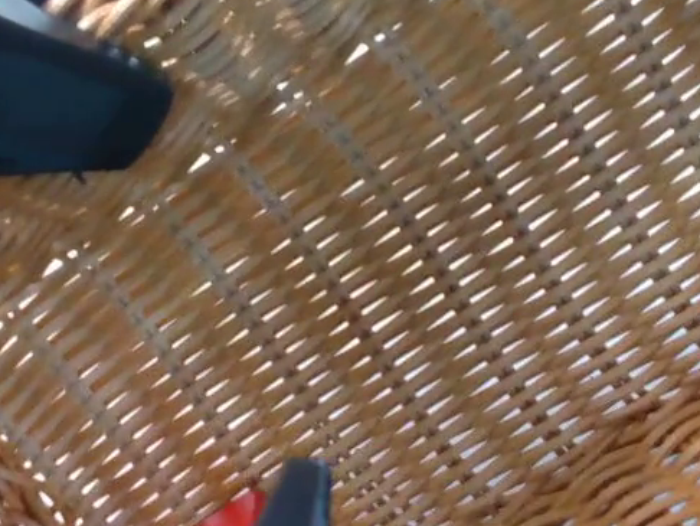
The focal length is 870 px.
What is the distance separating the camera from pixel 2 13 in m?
0.153

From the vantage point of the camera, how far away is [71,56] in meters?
0.168

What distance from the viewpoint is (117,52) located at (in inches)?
6.99

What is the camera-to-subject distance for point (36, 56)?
0.162m

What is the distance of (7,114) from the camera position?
169 mm

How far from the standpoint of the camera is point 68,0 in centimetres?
17.1

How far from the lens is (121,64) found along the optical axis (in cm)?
17.9

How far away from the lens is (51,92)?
0.171 meters

